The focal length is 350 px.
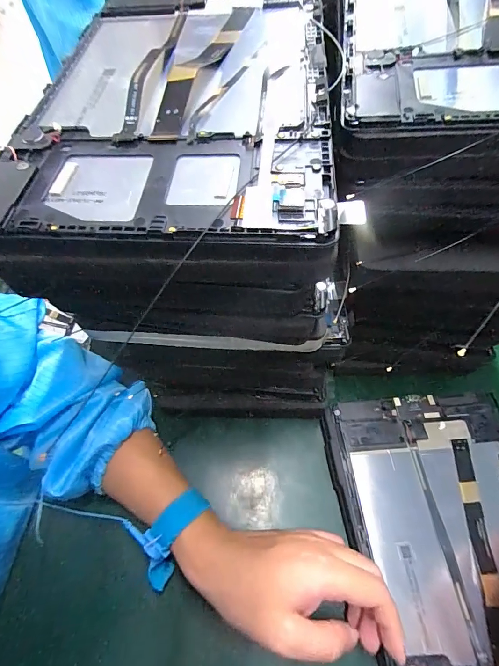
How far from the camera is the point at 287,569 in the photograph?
0.242m

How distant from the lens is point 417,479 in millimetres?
310

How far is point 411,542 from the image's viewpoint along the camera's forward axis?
0.944 feet

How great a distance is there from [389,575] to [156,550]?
170mm

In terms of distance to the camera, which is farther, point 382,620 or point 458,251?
point 382,620

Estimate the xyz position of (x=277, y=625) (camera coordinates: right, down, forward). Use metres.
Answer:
(0.016, 0.177, 0.229)

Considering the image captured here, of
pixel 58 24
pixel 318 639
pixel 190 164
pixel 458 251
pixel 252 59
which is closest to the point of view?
pixel 190 164

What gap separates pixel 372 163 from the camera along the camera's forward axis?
172mm

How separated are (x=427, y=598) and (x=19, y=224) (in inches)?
13.52

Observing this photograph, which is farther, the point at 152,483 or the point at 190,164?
the point at 152,483

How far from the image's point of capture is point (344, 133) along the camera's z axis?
0.536 feet

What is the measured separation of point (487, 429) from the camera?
1.086 ft

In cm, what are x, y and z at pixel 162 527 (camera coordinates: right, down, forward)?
(-6.6, 14.3, 26.7)

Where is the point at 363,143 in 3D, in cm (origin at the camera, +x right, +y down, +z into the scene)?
(5.3, -8.9, 16.4)

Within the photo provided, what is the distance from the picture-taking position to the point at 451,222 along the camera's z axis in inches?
7.68

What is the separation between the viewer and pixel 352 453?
31.5cm

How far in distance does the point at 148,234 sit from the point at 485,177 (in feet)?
0.536

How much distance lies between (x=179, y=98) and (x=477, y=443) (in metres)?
0.348

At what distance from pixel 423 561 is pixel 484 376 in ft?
0.544

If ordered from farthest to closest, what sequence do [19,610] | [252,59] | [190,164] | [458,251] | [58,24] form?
[58,24]
[19,610]
[458,251]
[252,59]
[190,164]

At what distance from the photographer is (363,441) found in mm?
320

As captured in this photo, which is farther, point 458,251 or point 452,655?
point 452,655

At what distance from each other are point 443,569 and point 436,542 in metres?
0.017
